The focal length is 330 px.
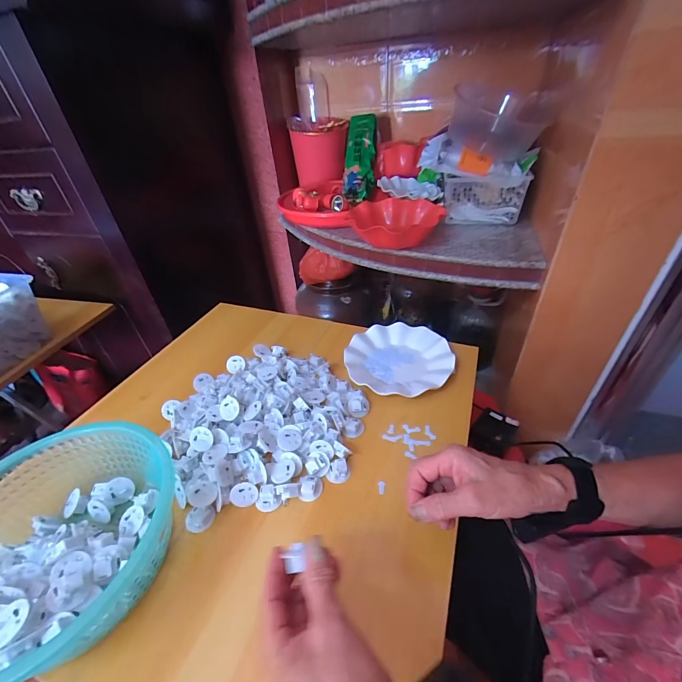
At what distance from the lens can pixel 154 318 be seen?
857 millimetres

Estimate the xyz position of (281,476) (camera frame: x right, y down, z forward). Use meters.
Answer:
(-0.074, 0.169, 0.418)

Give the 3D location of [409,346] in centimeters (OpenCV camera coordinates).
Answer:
(12.9, 1.1, 62.4)

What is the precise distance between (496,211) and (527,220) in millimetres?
75

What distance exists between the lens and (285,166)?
1170mm

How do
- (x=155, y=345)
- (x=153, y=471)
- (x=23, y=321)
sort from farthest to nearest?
(x=155, y=345) > (x=23, y=321) > (x=153, y=471)

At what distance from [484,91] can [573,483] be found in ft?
3.422

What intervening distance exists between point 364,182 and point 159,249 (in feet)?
2.517

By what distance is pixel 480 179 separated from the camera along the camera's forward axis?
0.797m

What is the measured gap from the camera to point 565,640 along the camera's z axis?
312 millimetres

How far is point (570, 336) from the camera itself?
28.16 inches

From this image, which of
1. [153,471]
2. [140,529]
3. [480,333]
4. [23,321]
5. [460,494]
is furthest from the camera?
[480,333]

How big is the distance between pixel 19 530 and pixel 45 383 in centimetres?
104.7

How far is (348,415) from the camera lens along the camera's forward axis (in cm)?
50.4

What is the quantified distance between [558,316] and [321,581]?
67.9 centimetres

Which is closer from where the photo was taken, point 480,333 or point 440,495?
point 440,495

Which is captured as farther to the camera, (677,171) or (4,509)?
(677,171)

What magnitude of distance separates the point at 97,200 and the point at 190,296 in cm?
65.2

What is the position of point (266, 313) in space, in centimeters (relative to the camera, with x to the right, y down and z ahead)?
(-17.3, -6.3, 77.6)

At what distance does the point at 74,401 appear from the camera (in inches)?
47.10

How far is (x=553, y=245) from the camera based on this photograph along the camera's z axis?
2.624 ft

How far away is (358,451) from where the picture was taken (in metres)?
0.464
